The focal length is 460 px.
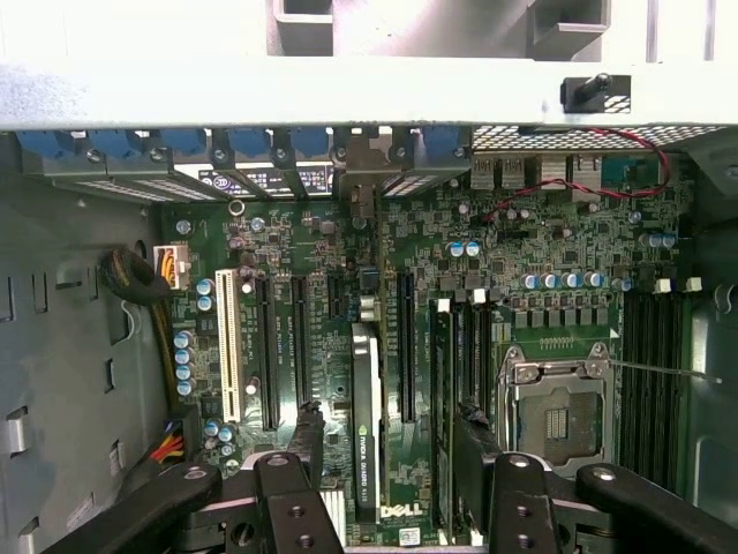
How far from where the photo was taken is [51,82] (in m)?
0.107

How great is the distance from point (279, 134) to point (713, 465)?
1.049 feet

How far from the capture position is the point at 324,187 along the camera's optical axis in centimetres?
23.0

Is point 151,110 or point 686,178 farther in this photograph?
point 686,178

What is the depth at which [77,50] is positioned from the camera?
0.256 meters

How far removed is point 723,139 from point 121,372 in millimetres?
303

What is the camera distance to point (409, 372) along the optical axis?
0.272m

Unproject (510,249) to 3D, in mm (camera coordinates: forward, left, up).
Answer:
(274, -86, 20)

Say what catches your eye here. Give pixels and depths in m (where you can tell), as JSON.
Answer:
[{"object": "gpu", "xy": [367, 428]}, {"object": "motherboard", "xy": [461, 266], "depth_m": 0.272}]

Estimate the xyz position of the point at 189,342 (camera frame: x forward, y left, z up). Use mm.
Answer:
(259, 102, -34)

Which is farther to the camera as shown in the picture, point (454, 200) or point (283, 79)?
point (454, 200)

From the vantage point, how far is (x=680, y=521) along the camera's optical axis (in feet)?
0.263

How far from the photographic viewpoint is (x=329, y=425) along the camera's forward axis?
0.898 ft

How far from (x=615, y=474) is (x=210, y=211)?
230 mm

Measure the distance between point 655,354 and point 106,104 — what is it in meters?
0.312

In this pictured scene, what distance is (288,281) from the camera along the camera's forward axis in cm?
26.4

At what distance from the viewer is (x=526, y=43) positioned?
0.916 ft

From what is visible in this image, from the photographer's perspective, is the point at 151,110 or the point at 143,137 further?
the point at 143,137
